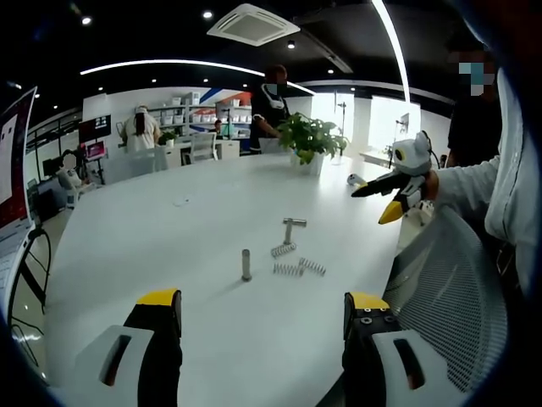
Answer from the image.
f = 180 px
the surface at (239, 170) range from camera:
976 mm.
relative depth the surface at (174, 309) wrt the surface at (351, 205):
-509 mm.
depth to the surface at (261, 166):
1069 mm.
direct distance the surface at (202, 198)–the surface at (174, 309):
543 mm.
